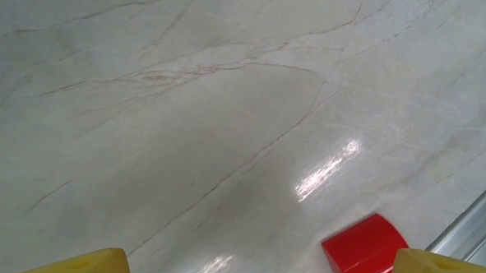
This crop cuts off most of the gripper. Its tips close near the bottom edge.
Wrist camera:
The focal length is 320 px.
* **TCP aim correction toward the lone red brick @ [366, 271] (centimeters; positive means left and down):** (-4.4, +3.4)
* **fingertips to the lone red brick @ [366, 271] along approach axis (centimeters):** 2.9
